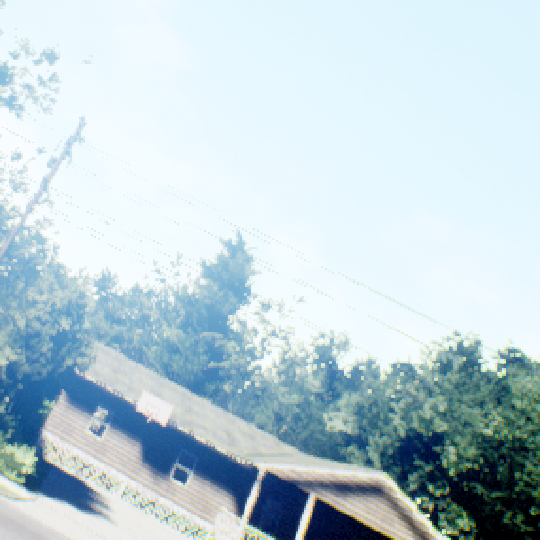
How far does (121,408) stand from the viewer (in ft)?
113

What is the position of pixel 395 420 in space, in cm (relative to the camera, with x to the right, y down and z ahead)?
(1018, 1239, 6110)

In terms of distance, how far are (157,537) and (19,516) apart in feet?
41.6

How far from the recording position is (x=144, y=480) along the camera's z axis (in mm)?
34054

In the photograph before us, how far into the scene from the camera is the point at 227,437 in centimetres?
3637

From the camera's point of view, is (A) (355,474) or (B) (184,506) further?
(B) (184,506)

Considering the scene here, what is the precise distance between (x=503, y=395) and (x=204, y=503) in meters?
40.6

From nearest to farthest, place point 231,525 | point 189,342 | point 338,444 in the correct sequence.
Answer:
1. point 231,525
2. point 189,342
3. point 338,444

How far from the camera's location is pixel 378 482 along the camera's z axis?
32426 mm

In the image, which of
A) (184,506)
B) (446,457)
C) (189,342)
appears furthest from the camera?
(446,457)

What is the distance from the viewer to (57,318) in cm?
2064

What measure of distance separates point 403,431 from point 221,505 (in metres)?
29.3

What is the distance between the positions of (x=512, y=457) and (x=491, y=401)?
12.0 meters

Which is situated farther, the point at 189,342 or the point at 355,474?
the point at 189,342

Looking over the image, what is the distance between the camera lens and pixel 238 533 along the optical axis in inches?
1187

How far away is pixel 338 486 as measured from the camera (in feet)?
104

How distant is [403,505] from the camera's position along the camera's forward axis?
32.6m

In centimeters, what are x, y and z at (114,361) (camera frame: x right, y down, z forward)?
(-968, 536, 3748)

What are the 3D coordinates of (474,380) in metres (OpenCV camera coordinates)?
(18.41, 9.43, 66.24)

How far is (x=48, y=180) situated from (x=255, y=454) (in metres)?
21.2

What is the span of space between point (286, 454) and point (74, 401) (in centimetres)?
1317

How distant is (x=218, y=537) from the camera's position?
33012mm
